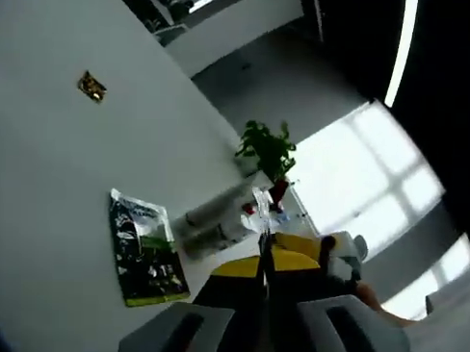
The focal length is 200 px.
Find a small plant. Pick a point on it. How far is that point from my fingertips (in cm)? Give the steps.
Where the fingertips would meet: pixel (252, 234), depth ≈ 12.4 cm
Small plant: pixel (259, 144), depth ≈ 110.3 cm
Forward = object depth - fingertip depth = 110.3 - 12.4 = 97.9 cm
Right of the fingertips ≈ 1.8 cm
Down from the fingertips ≈ -11.3 cm
Straight-line distance = √(forward² + right² + down²) = √(97.9² + 1.8² + (-11.3)²) = 98.6 cm
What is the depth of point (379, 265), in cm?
179.6
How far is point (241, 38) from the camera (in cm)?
276.7
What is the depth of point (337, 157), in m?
2.475
